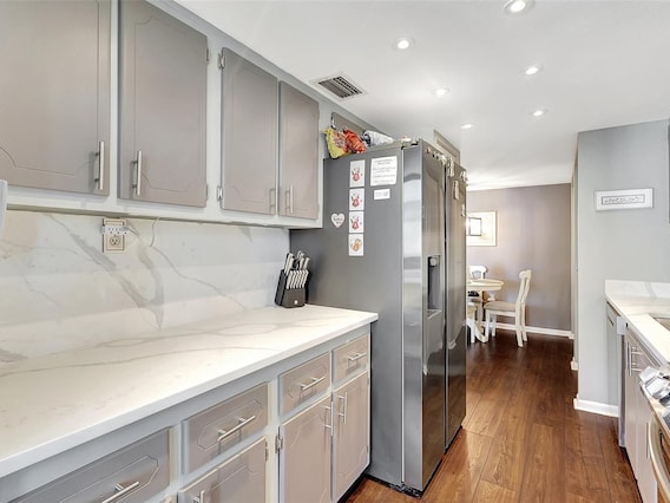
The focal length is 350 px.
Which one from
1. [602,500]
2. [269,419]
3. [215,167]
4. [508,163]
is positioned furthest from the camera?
[508,163]

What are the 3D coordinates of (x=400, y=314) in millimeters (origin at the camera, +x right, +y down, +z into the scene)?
(356, 343, 1904)

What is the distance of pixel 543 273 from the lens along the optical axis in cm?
540

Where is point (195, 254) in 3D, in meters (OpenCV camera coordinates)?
(-0.70, 0.02, 1.77)

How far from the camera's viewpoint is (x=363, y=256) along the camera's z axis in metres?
2.01

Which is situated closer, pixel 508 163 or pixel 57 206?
pixel 57 206

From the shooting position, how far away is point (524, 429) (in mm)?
2544

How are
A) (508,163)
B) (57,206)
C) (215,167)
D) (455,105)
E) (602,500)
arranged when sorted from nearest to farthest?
(57,206)
(215,167)
(602,500)
(455,105)
(508,163)

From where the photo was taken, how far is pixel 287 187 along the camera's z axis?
74.9 inches

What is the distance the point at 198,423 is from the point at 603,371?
10.4 ft

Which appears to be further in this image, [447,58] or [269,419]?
[447,58]

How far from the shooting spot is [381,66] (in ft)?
6.07

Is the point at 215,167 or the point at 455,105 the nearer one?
the point at 215,167

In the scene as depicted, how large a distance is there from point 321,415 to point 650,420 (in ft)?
4.15

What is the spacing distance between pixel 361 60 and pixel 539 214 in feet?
15.7

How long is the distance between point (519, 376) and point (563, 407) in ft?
2.40

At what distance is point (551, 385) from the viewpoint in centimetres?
338

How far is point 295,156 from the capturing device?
196 centimetres

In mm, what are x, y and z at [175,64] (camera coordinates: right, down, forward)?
(-617, -722, 1365)

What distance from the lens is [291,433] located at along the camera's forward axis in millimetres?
1382

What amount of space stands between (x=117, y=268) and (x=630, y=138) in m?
3.61

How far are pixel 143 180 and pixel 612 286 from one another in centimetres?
334

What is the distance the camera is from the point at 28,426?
76 centimetres
